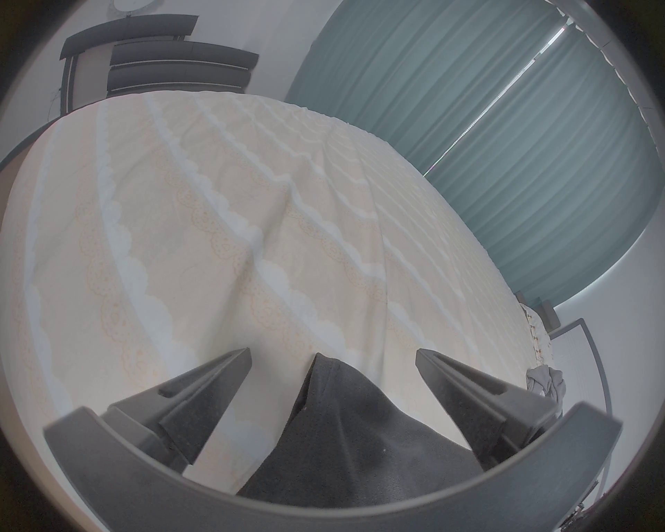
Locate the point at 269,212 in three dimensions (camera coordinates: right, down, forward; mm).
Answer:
(-50, -43, 139)

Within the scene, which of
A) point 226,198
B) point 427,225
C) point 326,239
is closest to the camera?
point 226,198

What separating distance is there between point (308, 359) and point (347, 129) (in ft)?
2.357

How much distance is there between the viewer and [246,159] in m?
0.162

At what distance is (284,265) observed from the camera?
0.403ft

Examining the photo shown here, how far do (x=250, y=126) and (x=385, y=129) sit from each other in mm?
1447

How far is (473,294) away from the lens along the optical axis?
319 mm

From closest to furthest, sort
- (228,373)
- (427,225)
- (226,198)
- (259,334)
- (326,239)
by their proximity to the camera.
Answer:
1. (228,373)
2. (259,334)
3. (226,198)
4. (326,239)
5. (427,225)

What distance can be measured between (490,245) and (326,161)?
156.4 cm

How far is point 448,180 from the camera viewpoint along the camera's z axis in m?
1.132

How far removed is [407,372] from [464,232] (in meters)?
0.856

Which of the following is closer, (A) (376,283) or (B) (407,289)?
(A) (376,283)

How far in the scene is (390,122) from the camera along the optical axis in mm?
1149

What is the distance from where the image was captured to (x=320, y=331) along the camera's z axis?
111 mm

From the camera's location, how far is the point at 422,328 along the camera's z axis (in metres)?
0.168

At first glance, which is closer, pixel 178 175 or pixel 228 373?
pixel 228 373

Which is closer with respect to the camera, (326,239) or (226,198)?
(226,198)

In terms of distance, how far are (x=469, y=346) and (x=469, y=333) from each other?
2.5 cm

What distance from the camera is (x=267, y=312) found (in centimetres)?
10.0

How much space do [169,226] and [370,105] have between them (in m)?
1.730

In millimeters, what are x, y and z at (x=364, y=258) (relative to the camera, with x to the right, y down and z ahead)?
(31, -7, 171)

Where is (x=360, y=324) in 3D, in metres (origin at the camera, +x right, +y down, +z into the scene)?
(0.021, 0.043, 0.129)

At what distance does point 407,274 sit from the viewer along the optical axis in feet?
0.677
